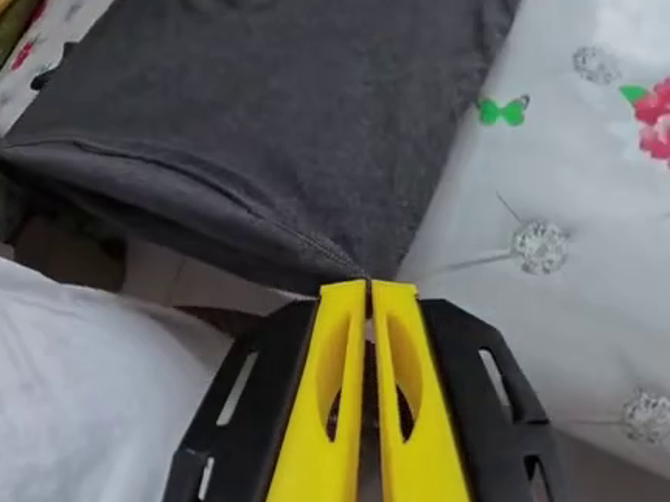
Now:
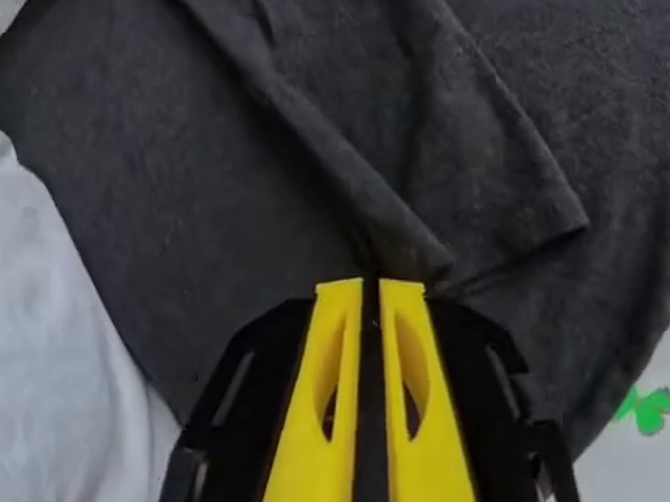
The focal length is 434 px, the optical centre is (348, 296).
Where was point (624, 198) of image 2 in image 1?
[448, 24]
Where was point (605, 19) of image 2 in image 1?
out of view
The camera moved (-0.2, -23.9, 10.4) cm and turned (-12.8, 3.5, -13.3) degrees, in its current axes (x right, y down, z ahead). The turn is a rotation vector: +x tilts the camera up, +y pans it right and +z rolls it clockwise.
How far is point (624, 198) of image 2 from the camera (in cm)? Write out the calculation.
Match in image 1: (448, 24)
Lens distortion: too large to triangulate
Estimated depth ~ 18.2 cm
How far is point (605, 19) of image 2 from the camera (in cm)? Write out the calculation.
Match in image 1: out of view, so can't triangulate
Estimated depth ~ 18.1 cm
